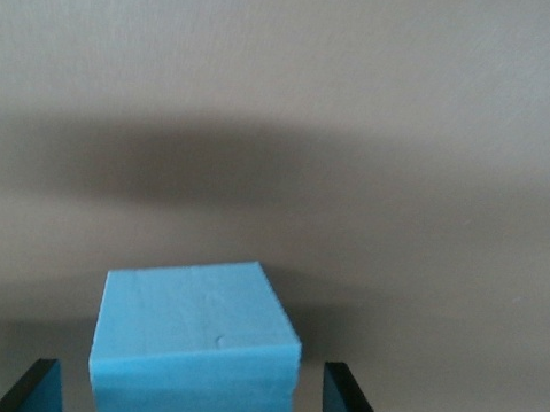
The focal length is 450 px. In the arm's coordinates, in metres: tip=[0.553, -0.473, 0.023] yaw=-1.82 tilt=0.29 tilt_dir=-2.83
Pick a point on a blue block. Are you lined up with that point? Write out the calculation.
Blue block: at (193, 364)
Spot straight below the gripper: (193, 370)
Error right in the picture ≈ -0.001 m
Error up in the picture ≈ 0.030 m
Picture right, in the arm's axes = (cos(yaw), sin(yaw)) = (cos(-1.82), sin(-1.82)) = (-0.247, -0.969)
Picture up, in the arm's axes = (-sin(yaw), cos(yaw)) = (0.969, -0.247)
Move = error right × picture right + error up × picture up = -0.001 × (-0.247, -0.969) + 0.030 × (0.969, -0.247) = (0.029, -0.006) m
Target = tip + move = (0.553, -0.473) + (0.029, -0.006) = (0.582, -0.479) m
Length of the move = √(0.029² + (-0.006)²) = 0.030 m
Lined up (within 0.02 m)? 0.030 ≥ 0.02, so no
